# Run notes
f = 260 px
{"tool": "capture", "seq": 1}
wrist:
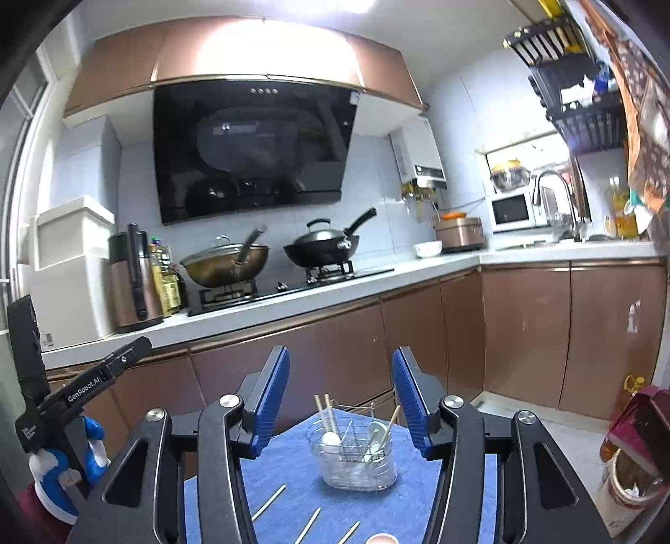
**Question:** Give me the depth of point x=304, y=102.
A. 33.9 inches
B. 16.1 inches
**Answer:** A.

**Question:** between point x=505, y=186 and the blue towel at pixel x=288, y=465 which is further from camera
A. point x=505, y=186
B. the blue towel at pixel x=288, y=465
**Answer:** A.

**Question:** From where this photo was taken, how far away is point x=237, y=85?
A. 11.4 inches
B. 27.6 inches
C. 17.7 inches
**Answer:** B.

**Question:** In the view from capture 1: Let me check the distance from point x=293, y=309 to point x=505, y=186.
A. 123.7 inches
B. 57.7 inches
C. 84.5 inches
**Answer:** B.

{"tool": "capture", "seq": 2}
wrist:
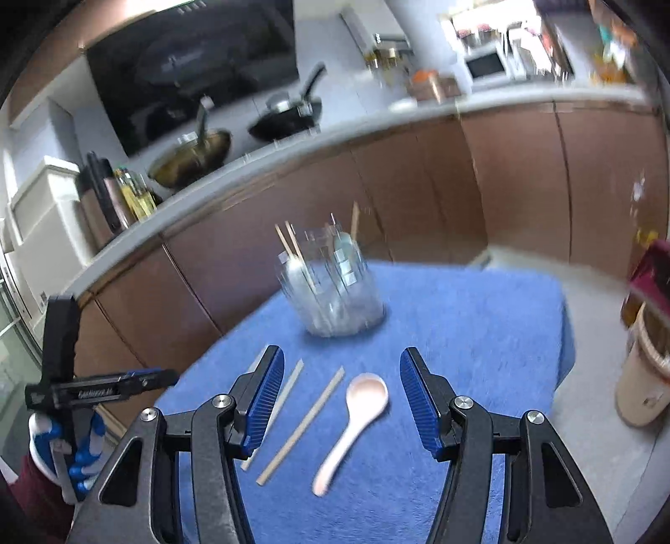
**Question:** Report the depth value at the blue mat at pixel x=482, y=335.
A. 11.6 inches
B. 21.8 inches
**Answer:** A.

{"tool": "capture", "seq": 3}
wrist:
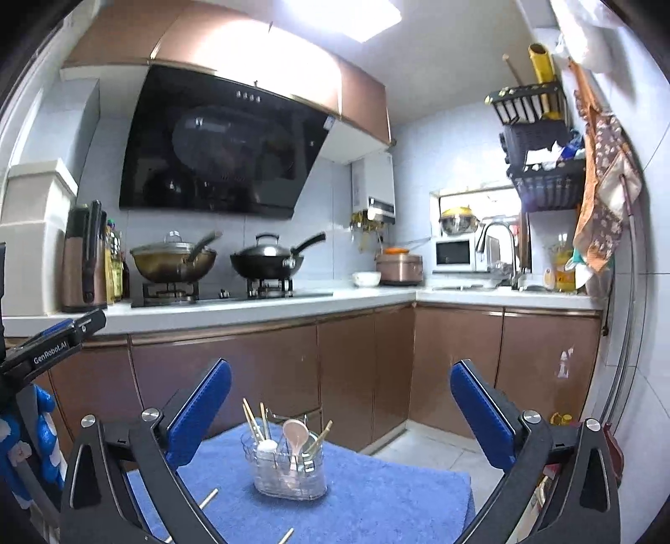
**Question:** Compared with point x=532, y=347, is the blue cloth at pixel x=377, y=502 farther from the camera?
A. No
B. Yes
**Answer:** A.

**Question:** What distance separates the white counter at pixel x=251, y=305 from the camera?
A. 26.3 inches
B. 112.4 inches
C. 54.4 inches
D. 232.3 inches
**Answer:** A.

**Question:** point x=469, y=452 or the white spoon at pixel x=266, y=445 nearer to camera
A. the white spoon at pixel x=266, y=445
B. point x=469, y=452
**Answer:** A.

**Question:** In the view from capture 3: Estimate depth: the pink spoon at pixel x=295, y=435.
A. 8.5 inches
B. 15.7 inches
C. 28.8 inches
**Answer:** B.

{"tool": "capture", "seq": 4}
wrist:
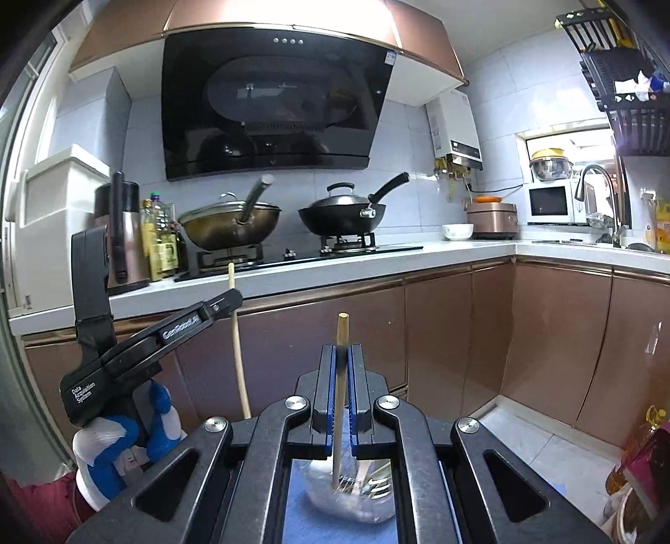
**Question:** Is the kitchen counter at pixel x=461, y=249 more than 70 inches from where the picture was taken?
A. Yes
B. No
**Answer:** B.

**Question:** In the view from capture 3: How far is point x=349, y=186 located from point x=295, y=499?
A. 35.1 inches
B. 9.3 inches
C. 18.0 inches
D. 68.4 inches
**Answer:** D.

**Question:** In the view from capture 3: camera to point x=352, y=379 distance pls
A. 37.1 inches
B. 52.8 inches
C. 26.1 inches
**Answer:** A.

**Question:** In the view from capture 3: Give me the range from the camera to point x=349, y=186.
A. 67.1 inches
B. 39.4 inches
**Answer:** A.

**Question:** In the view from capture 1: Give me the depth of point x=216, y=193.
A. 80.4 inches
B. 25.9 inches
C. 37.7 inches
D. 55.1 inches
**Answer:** C.

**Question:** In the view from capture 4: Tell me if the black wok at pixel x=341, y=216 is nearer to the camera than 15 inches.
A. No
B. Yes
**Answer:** A.

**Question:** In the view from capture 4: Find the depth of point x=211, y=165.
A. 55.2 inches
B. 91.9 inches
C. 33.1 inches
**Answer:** C.

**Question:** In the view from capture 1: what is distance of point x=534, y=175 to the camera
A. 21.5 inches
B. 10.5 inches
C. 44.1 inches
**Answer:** C.

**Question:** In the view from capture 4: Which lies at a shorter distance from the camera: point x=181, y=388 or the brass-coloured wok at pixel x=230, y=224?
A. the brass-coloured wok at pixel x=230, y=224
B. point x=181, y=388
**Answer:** B.

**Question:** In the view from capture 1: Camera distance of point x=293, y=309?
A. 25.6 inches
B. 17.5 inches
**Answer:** A.

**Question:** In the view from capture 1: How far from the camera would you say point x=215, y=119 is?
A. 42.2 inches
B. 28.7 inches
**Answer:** B.

